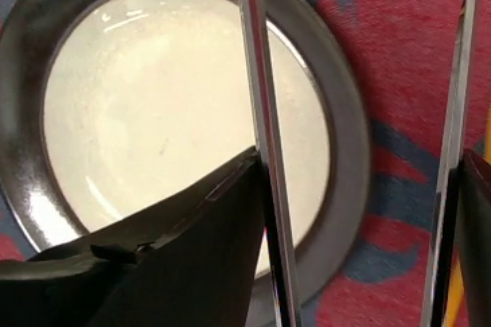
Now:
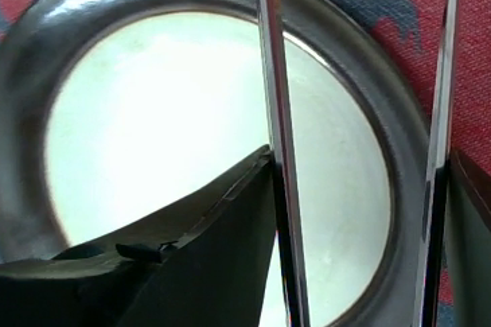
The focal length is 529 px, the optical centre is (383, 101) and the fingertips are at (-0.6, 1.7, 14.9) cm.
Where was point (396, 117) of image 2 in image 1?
[334, 77]
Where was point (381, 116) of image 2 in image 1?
[321, 76]
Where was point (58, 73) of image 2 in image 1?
[57, 38]
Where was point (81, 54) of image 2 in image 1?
[77, 22]
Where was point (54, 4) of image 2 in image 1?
out of view
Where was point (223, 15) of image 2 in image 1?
out of view
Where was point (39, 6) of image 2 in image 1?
out of view
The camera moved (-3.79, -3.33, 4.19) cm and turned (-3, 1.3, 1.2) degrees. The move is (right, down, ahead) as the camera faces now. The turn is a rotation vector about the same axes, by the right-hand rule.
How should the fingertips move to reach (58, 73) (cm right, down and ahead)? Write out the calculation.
Match in image 1: (57, 38)
Lens distortion: small
Corrected for the turn = (57, 38) rotated by (3, -1.3, -1.2) degrees = (36, 16)
Disparity in y = 16 - 73 = -57 px
Pixels from centre = 16 - 101 = -85 px
Depth = (focal length × move down - pixels from centre × move ahead) / disparity = (529 × (-3.33) - (-85) × 4.19) / (-57) = (-1761.57 - (-356.15)) / (-57) = -1405.42 / (-57) = 24.7 cm
Right of the camera ≈ -15.4 cm
Down from the camera ≈ -1.3 cm
From the fingertips = (right, down, depth) - fingertips = (-15.4, -1.3, 24.7) - (-0.6, 1.7, 14.9) = (-14.8, -3.0, 9.8) cm
Between the fingers? no
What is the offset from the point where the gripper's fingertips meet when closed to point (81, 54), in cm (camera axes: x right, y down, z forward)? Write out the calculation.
Match in image 1: (77, 22)
Lens distortion: small
Corrected for the turn = (77, 22) rotated by (3, -1.3, -1.2) degrees = (56, -1)
Disparity in y = -1 - 54 = -55 px
Pixels from centre = -1 - 101 = -102 px
Depth = (focal length × move down - pixels from centre × move ahead) / disparity = (529 × (-3.33) - (-102) × 4.19) / (-55) = (-1761.57 - (-427.38)) / (-55) = -1334.19 / (-55) = 24.3 cm
Right of the camera ≈ -14.1 cm
Down from the camera ≈ -2.2 cm
From the fingertips = (right, down, depth) - fingertips = (-14.1, -2.2, 24.3) - (-0.6, 1.7, 14.9) = (-13.5, -3.9, 9.4) cm
Between the fingers? no
